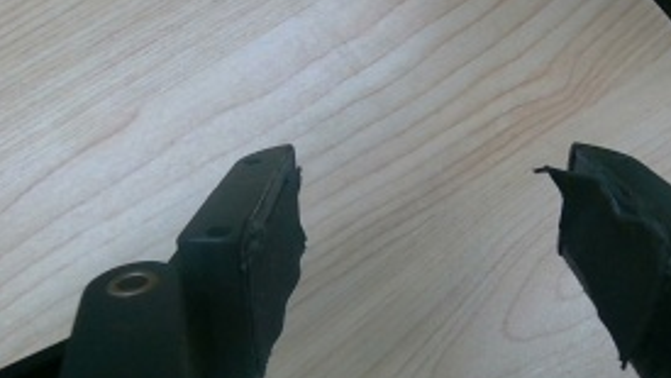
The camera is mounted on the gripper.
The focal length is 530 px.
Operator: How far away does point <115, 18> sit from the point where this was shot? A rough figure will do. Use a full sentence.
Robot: Point <115, 18> sits 0.20m from the camera.
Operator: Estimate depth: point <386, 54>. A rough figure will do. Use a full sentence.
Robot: In this image, the depth of point <386, 54> is roughly 0.19m.
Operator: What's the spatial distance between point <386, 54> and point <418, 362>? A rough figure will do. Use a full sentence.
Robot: The 3D distance between point <386, 54> and point <418, 362> comes to 0.10m.
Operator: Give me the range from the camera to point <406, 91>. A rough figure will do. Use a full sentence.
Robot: Point <406, 91> is at a depth of 0.18m.
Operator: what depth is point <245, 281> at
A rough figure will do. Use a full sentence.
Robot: The range from the camera to point <245, 281> is 0.08m.
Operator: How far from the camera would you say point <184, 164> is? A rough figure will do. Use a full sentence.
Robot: The estimated depth of point <184, 164> from the camera is 0.18m.
